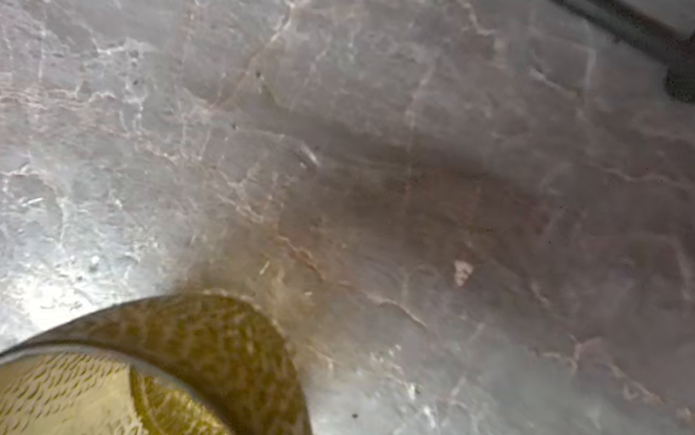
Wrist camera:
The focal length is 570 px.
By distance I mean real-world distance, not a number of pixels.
Measure how far the spot at pixel (x=339, y=223) and the spot at pixel (x=588, y=104) are from each other. Answer in a sentence. The estimated distance from the spot at pixel (x=588, y=104) to the spot at pixel (x=339, y=223) is 64 mm.
What distance separates the spot at pixel (x=544, y=322) from the spot at pixel (x=70, y=76)? Answer in a sentence. The spot at pixel (x=70, y=76) lies at a distance from the spot at pixel (x=544, y=322) of about 144 mm.
What is the distance between the camera and the spot at pixel (x=285, y=87)? Answer in a sentence. The camera sees the spot at pixel (x=285, y=87) at a depth of 156 mm.
